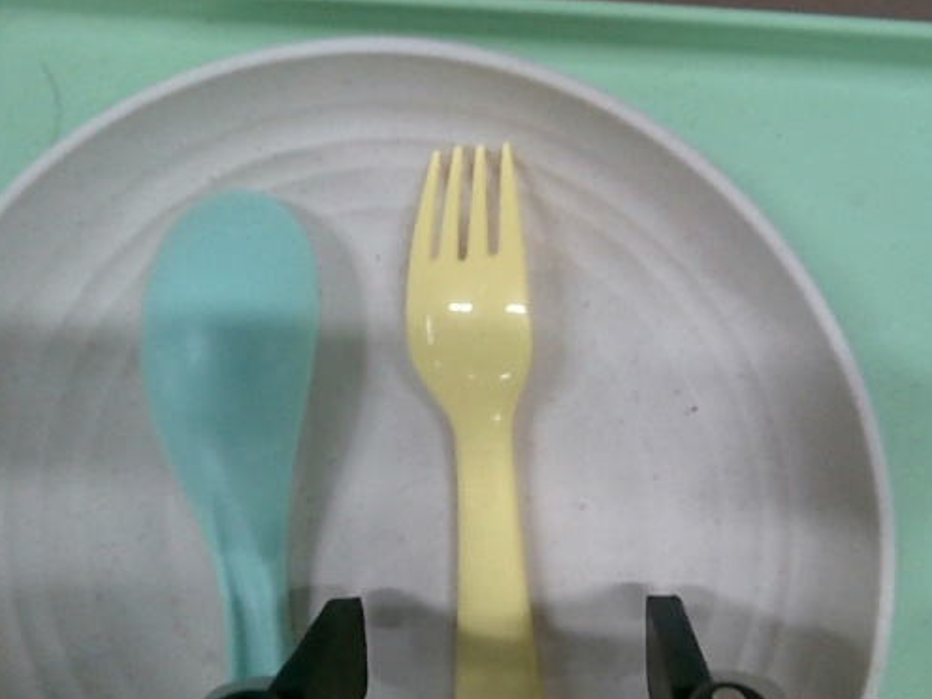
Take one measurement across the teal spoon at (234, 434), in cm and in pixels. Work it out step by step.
Physical size ≈ 2.8 cm
Edges: (156, 431), (297, 438)
Size in the image = √((297 - 156)² + (438 - 431)²) = 141 px
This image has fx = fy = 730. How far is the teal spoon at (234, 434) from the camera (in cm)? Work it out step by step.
Depth = focal length · physical size / size in the image = 730 · 2.8 / 141 = 14.5 cm
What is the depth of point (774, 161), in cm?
16.1
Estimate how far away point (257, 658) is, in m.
0.156
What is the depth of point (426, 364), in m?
0.153
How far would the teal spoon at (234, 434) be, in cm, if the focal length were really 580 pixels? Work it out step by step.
Depth = focal length · physical size / size in the image = 580 · 2.8 / 141 = 11.5 cm
